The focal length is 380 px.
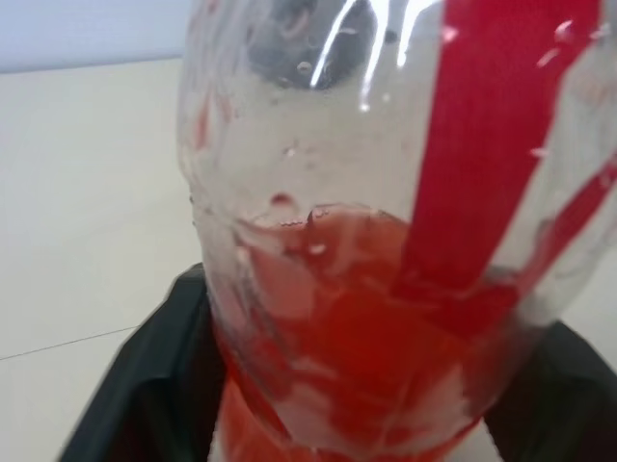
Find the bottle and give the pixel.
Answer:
(387, 232)

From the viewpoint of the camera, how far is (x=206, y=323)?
7.1 centimetres

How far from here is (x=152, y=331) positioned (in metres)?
0.061

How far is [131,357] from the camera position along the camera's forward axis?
0.195 feet
